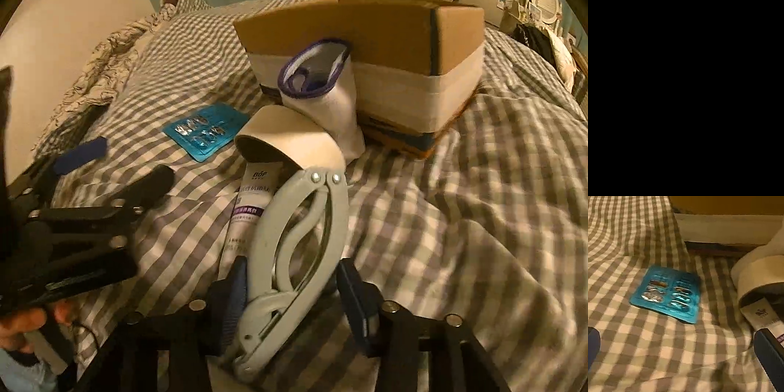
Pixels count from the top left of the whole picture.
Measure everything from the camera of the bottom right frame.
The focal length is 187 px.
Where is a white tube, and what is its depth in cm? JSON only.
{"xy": [769, 320], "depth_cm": 16.5}
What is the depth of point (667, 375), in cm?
11.3
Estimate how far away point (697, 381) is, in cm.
10.8
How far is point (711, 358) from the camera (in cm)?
13.6
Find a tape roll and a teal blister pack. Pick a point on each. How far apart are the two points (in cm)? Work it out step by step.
Tape roll: pixel (771, 277), depth ≈ 14.5 cm
Teal blister pack: pixel (669, 296), depth ≈ 20.0 cm
Difference in the image plane ≈ 9.2 cm
Depth difference = 20.0 - 14.5 = 5.5 cm
Distance = √(difference in the image plane² + depth difference²) = √(9.2² + 5.5²) = 10.7 cm
